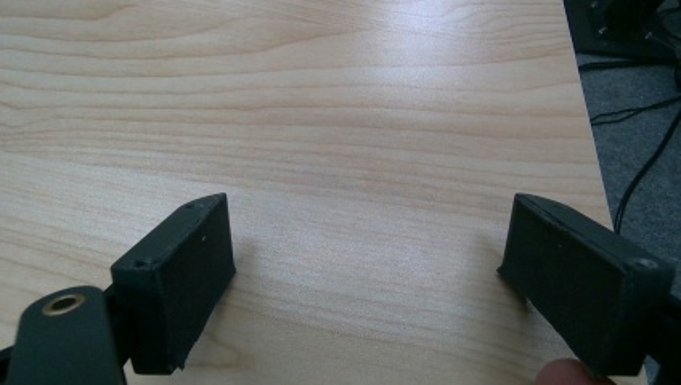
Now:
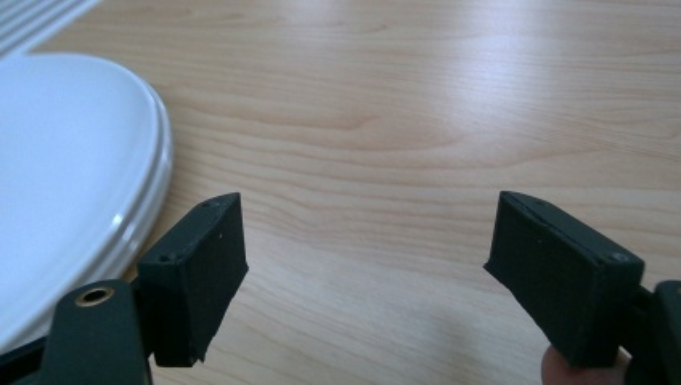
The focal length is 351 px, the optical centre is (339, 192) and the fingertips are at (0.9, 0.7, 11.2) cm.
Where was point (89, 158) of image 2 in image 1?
out of view
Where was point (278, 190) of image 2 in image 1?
out of view
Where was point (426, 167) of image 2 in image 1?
[173, 56]
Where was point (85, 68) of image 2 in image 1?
out of view
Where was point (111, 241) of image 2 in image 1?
out of view
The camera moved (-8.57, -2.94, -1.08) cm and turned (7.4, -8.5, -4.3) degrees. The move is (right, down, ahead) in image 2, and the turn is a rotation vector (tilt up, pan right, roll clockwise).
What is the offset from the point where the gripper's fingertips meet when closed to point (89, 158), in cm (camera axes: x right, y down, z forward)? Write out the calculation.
Match in image 1: out of view, so can't triangulate
Depth ~ 18.0 cm
Right of the camera ~ -13.0 cm
Down from the camera ~ -1.8 cm
Offset = (right, down, depth) - fingertips = (-13.0, -1.8, 18.0) - (0.9, 0.7, 11.2) = (-13.9, -2.5, 6.8) cm
Would the fingertips close on that exact spot? no
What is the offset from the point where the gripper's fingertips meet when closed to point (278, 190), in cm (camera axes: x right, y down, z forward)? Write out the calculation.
Match in image 1: out of view, so can't triangulate
Depth ~ 17.0 cm
Right of the camera = (x - centre x) * depth / focal length = (278 - 339) * 17.0 / 351 = -3.0 cm
Down from the camera = (y - centre y) * depth / focal length = (190 - 192) * 17.0 / 351 = -0.1 cm
Offset = (right, down, depth) - fingertips = (-3.0, -0.1, 17.0) - (0.9, 0.7, 11.2) = (-3.9, -0.8, 5.8) cm
Would the fingertips close on that exact spot? no
